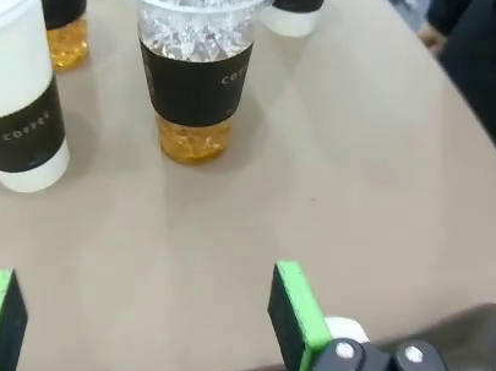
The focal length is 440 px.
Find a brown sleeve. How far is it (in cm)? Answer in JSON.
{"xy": [196, 86], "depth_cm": 27.3}
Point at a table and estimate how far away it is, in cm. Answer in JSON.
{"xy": [353, 179], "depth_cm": 33.5}
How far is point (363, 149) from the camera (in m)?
0.355
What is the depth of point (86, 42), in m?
0.421
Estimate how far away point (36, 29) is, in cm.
23.9
